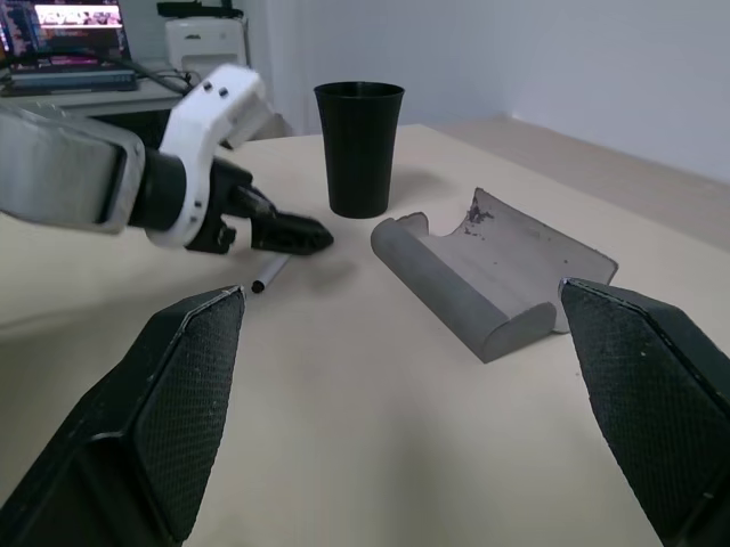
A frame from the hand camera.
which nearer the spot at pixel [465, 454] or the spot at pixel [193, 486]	spot at pixel [193, 486]
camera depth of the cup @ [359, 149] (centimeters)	40.2
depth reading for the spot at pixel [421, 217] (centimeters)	38.9
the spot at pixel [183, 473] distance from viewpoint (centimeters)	6.7
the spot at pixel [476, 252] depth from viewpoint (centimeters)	37.9
